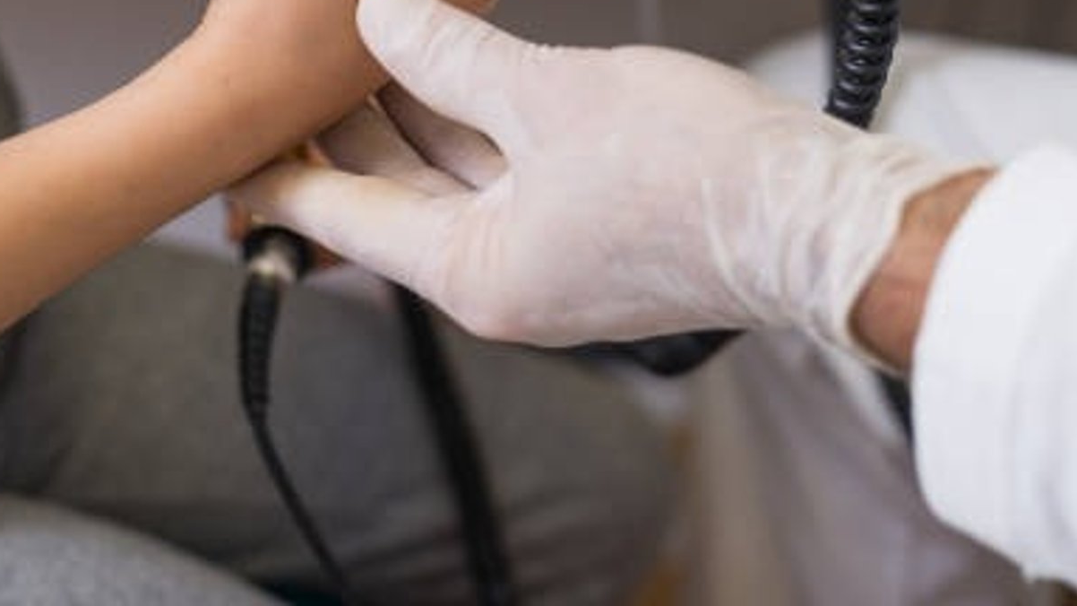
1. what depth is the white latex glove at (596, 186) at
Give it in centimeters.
72 centimeters.
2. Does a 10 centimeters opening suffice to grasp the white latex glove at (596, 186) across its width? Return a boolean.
True
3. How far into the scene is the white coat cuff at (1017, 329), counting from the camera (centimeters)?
67 centimeters.
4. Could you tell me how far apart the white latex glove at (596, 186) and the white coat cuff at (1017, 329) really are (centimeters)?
12 centimeters.
